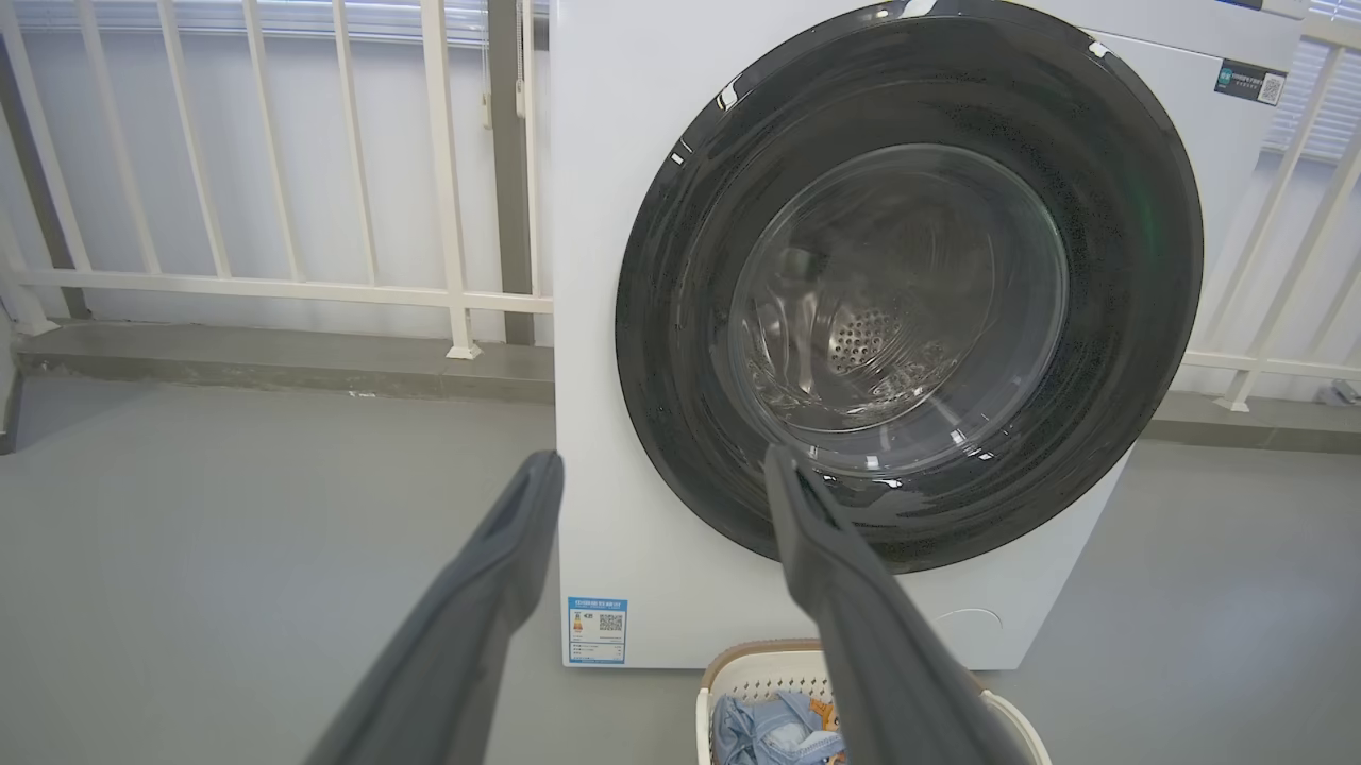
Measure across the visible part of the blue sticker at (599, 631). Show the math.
Actual span ~ 6.3 cm
Edge pixels: (567, 630), (626, 632)
Apparent span = sqrt((626 - 567)**2 + (632 - 630)**2) = 59 px
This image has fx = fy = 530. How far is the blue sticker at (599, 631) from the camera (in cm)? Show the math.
Depth = focal length * actual span / apparent span = 530 * 6.3 / 59 = 56.6 cm
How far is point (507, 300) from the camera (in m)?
1.16
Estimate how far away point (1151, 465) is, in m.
1.16
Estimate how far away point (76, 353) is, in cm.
114.1
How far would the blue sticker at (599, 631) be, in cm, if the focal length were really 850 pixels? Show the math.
Depth = focal length * actual span / apparent span = 850 * 6.3 / 59 = 90.8 cm
